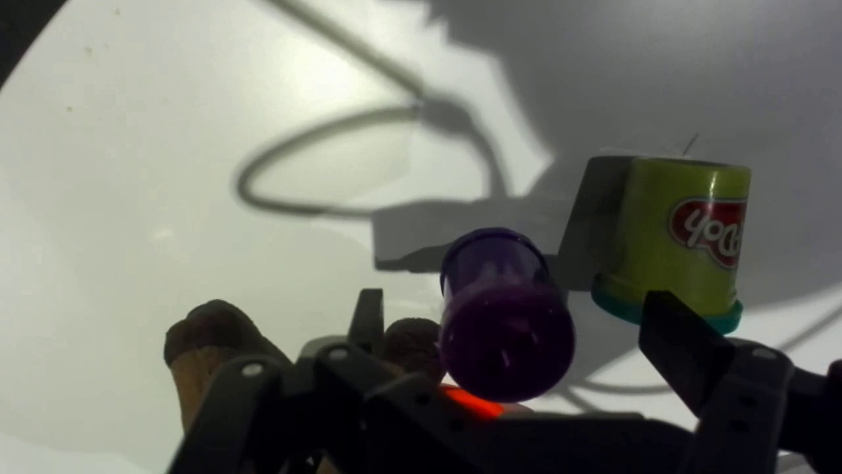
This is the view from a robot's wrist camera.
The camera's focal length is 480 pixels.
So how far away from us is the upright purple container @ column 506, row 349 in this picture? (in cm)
16.4cm

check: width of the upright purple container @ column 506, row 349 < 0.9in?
no

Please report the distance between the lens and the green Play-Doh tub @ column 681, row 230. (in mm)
162mm

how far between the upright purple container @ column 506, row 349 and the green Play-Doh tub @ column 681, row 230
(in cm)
7.1cm

